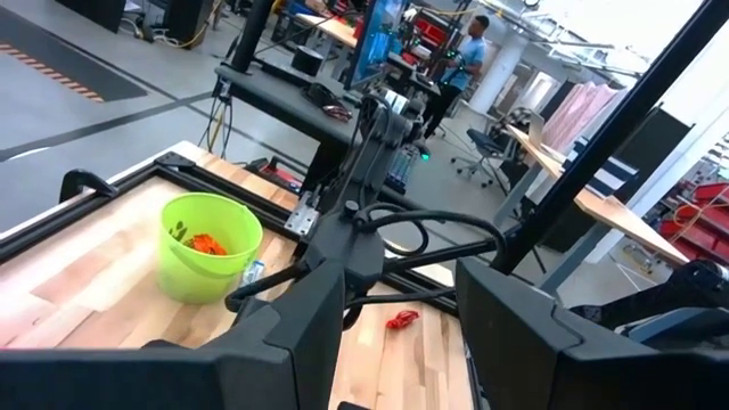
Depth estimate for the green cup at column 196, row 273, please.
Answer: It's about 502 mm away.
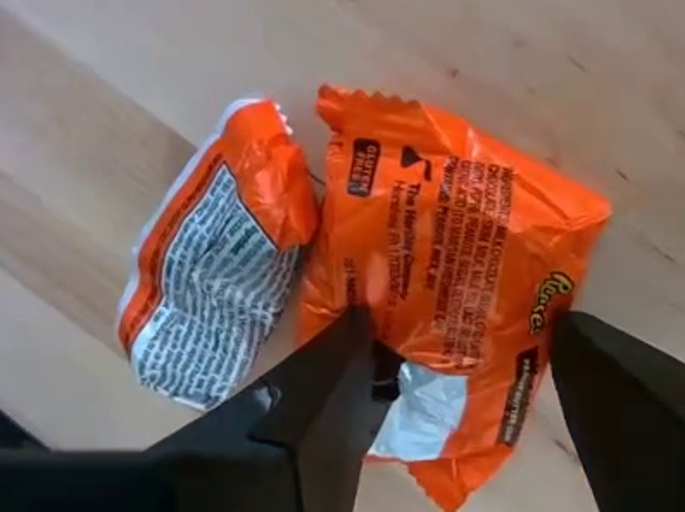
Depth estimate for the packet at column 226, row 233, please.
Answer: It's about 100 mm away.
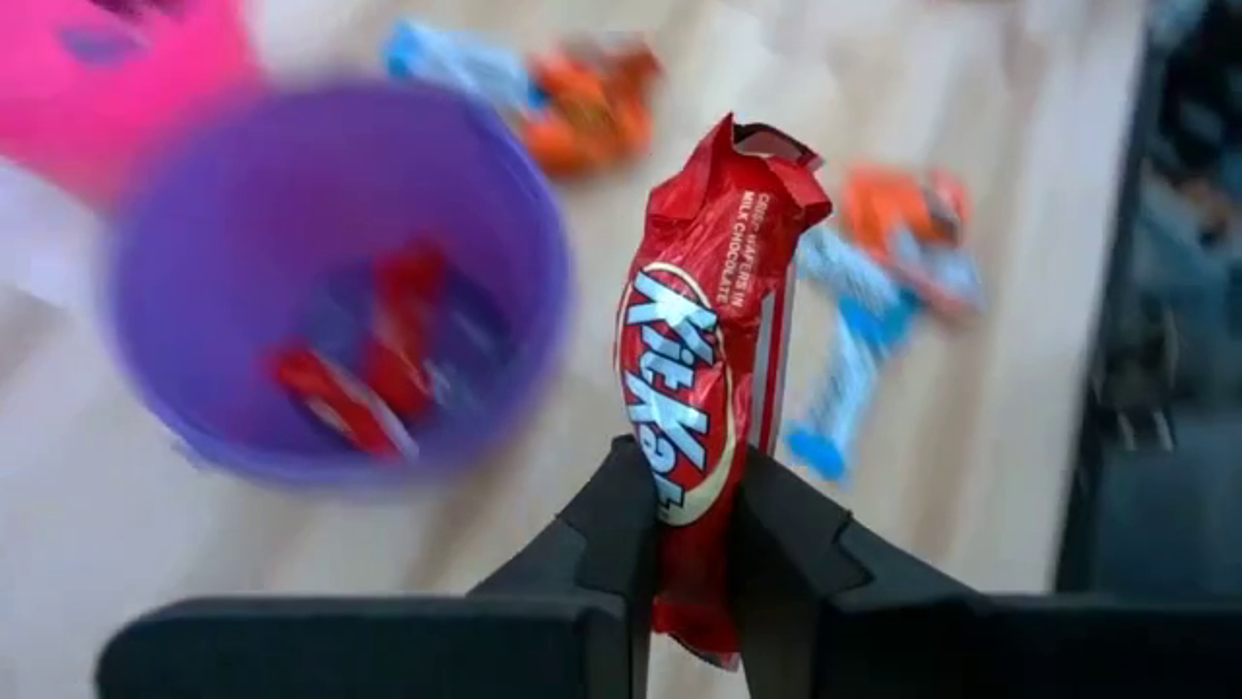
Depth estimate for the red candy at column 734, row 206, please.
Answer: It's about 87 mm away.
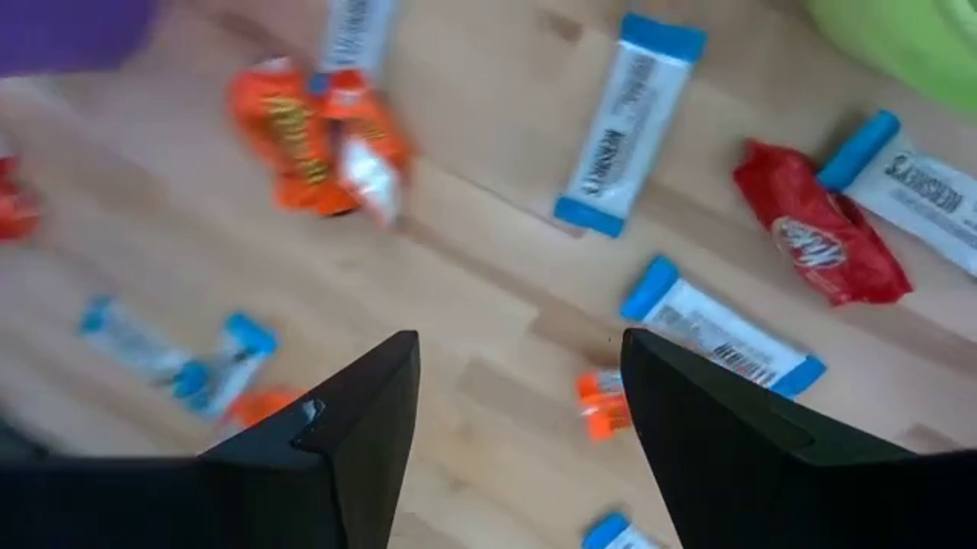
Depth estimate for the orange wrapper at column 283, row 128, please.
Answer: It's about 244 mm away.
